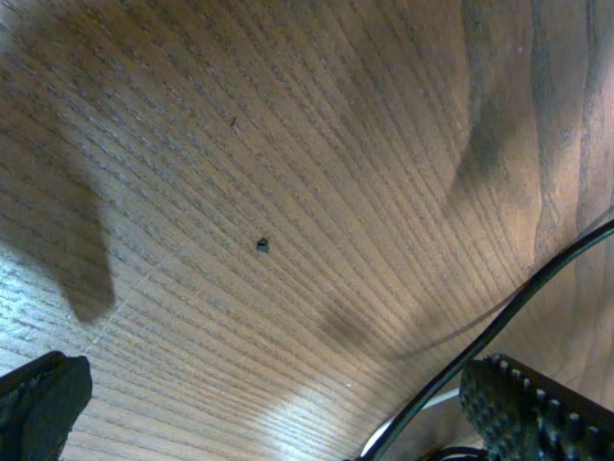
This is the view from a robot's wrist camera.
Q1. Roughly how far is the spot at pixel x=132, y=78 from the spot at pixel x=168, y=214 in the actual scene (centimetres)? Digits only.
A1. 3.1

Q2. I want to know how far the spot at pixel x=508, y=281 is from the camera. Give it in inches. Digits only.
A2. 6.7

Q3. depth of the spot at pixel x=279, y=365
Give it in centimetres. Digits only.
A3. 14.3

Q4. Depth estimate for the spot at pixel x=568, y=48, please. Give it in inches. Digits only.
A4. 4.4

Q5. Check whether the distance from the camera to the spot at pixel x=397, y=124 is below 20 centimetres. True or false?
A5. true

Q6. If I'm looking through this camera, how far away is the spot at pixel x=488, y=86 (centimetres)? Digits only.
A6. 10.8

